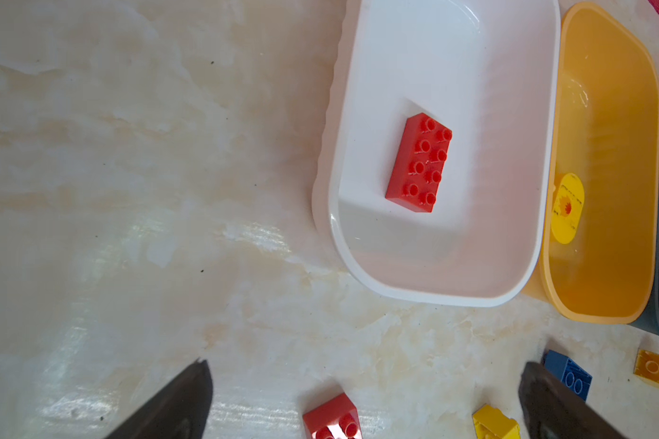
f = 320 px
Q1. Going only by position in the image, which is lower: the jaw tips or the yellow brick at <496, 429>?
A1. In the image, the yellow brick at <496, 429> appears lower than the jaw tips.

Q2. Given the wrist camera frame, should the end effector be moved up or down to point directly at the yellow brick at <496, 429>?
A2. Down, in the camera frame.

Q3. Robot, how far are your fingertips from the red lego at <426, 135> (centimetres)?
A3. 18.0 centimeters, roughly.

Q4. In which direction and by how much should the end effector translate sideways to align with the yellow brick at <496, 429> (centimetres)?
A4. Best guess: 10.8 centimeters right.

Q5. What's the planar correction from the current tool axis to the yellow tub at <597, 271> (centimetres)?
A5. Move the gripper 24.4 centimeters right and 12.5 centimeters down.

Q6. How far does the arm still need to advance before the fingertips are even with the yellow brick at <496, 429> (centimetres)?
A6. About 8.8 centimeters along the axis.

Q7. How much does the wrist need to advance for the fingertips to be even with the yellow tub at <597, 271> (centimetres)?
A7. 19.7 centimeters along the approach axis.

